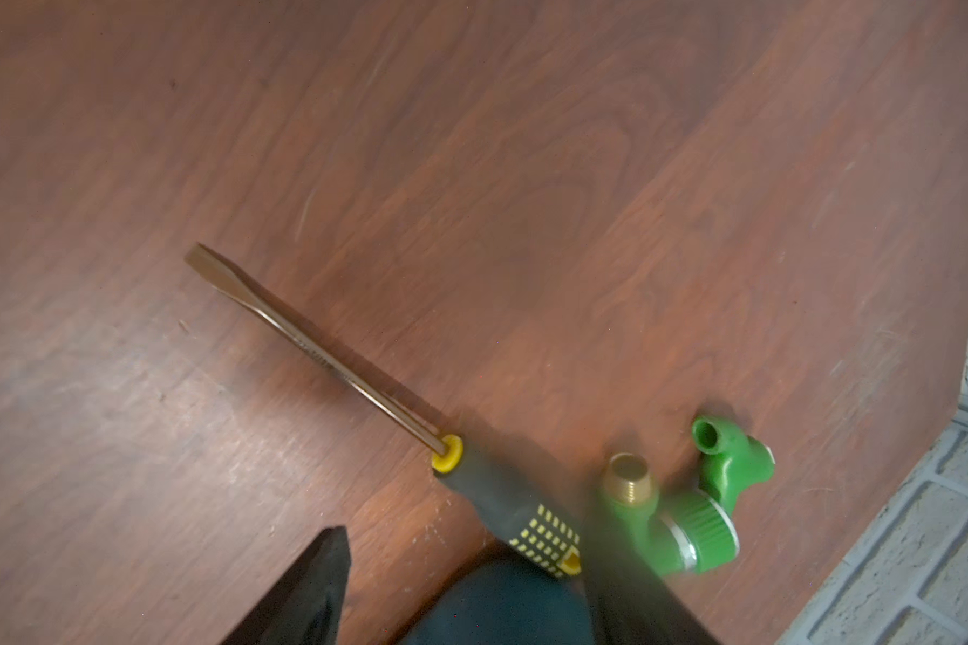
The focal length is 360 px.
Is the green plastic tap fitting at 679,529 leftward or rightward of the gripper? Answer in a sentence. To bring the tool in line with the green plastic tap fitting at 679,529, nudge it right.
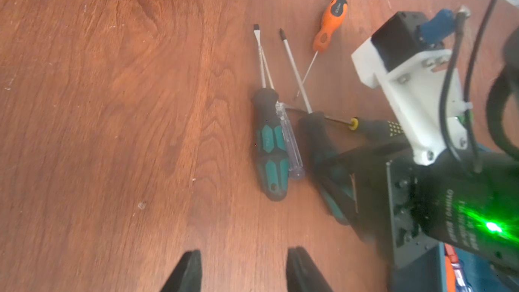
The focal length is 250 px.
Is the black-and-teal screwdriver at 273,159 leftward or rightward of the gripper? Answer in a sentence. To bring the tool in line with the black-and-teal screwdriver at 273,159, nudge it right.
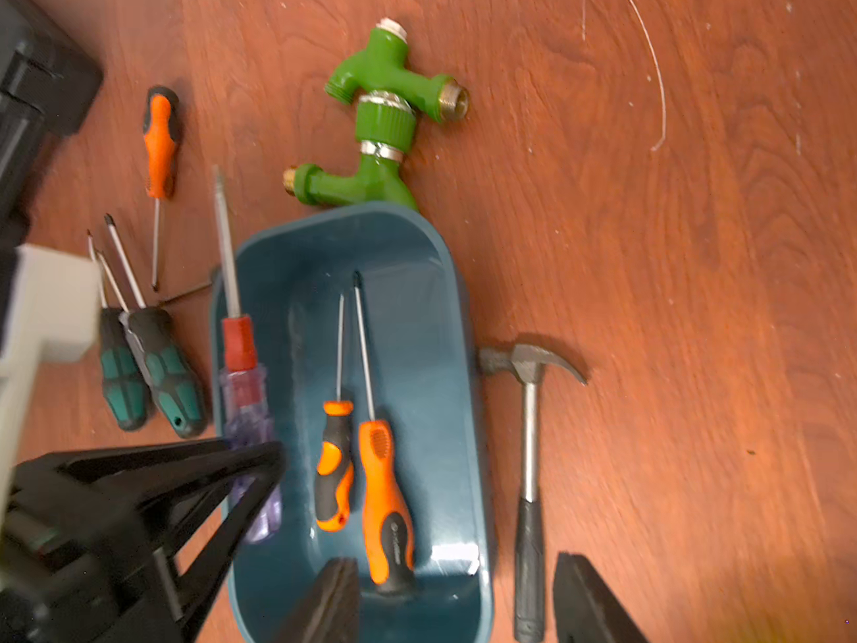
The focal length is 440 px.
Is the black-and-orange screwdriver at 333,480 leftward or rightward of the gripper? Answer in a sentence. To bring the tool in line with the black-and-orange screwdriver at 333,480, nudge it left.
